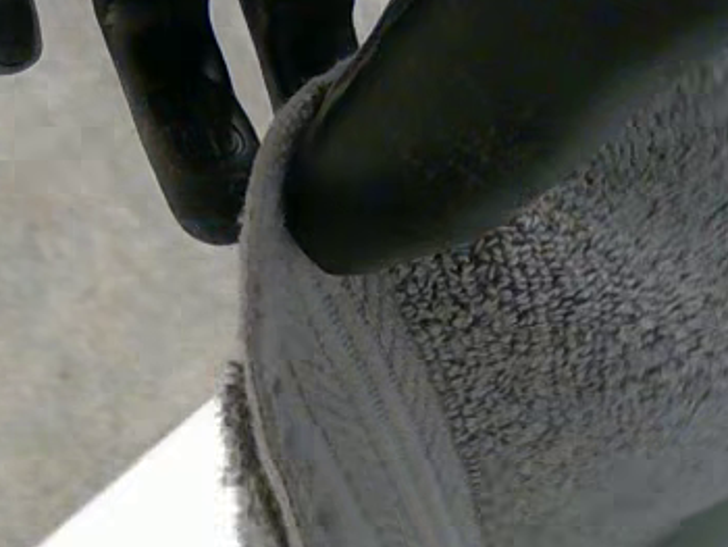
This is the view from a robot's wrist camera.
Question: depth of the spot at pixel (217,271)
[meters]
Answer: 0.722m

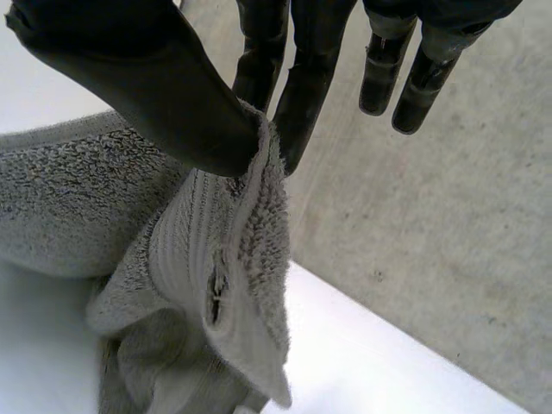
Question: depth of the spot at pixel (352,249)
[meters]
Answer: 0.713m

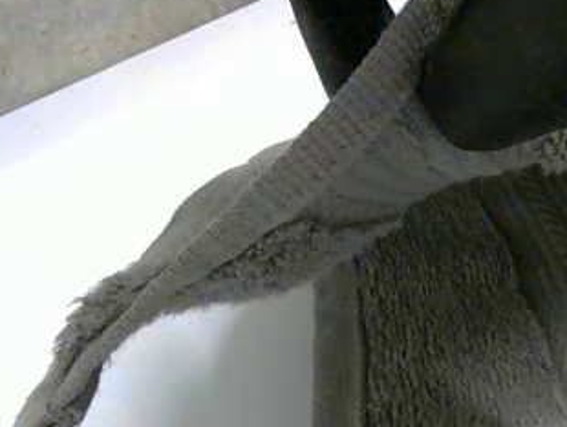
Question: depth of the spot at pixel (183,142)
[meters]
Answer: 0.450m

